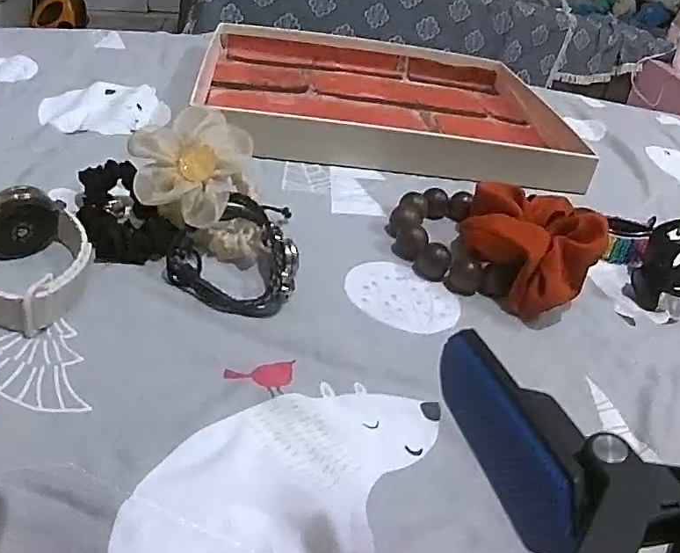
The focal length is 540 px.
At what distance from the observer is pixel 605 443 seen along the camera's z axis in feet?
0.249

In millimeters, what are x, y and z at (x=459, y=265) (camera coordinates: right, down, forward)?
(66, -5, 295)

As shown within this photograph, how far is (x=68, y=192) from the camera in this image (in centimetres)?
29.2

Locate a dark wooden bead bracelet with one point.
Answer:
[433, 232]

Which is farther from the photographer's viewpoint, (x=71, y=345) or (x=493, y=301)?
(x=493, y=301)

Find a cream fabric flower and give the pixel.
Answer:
[187, 162]

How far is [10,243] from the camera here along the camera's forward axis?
9.22 inches

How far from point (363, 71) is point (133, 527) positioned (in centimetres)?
51.5

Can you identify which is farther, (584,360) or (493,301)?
(493,301)

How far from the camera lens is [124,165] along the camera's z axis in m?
0.284

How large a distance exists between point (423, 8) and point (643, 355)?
1545mm

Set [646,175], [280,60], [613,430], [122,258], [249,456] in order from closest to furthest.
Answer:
[249,456] → [613,430] → [122,258] → [646,175] → [280,60]

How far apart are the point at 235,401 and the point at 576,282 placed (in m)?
0.185

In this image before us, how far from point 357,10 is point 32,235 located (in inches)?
59.65

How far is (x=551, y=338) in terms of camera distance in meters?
0.278

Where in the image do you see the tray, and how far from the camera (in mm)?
(398, 109), 490 mm

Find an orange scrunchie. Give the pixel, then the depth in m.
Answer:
(534, 254), 0.273 m

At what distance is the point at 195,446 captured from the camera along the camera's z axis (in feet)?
0.622

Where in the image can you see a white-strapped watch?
(29, 254)

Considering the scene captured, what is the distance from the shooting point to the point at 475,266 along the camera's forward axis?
0.292 m

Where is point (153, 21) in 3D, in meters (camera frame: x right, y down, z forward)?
(-1.143, -1.599, 2.981)

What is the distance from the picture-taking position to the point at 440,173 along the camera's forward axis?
39.8 cm

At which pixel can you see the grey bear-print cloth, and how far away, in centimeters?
(196, 443), 19.1 centimeters
